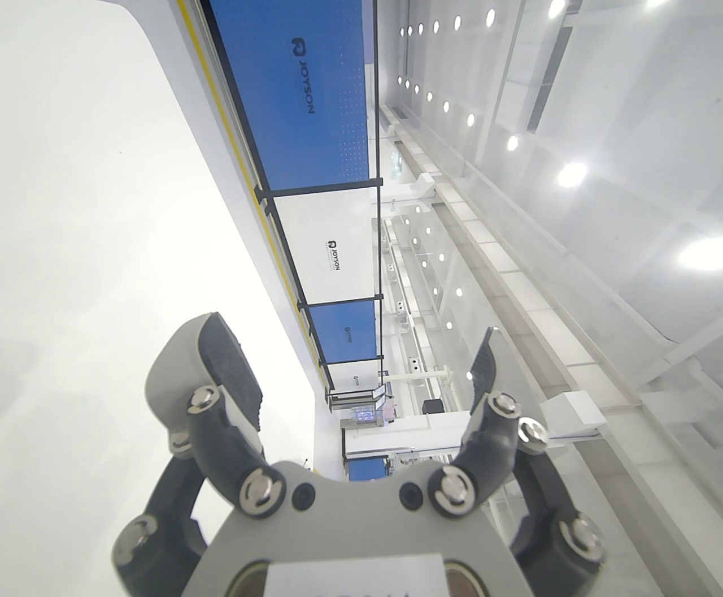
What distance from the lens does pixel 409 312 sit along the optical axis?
6.031 meters

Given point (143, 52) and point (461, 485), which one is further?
point (143, 52)

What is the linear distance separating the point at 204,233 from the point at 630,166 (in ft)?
12.313

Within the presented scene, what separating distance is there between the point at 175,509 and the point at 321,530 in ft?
0.150

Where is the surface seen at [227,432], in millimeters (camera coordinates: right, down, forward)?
(-36, 32, 70)

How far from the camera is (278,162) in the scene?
2.045 metres

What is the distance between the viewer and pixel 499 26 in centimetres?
348.8

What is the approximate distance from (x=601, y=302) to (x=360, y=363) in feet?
9.982

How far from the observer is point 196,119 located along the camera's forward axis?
4.611 ft

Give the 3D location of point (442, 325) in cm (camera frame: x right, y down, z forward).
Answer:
(192.8, 22.8, 577.4)

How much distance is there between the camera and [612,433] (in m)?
2.739

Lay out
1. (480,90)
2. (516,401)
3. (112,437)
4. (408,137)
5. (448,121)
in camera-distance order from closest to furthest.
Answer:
1. (516,401)
2. (112,437)
3. (480,90)
4. (448,121)
5. (408,137)

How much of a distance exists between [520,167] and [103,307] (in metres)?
4.917

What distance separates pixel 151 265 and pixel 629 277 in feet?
12.608

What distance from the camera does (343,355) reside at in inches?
140.86

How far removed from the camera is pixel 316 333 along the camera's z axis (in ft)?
10.810

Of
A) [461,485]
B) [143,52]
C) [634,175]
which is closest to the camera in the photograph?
[461,485]

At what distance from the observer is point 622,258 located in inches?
103.35

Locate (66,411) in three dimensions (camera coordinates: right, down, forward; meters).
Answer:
(-0.205, 0.067, 0.174)

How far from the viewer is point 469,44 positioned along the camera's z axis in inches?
163.44

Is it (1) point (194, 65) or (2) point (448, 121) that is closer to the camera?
(1) point (194, 65)

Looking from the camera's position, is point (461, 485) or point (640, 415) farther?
point (640, 415)

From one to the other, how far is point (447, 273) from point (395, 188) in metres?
2.206
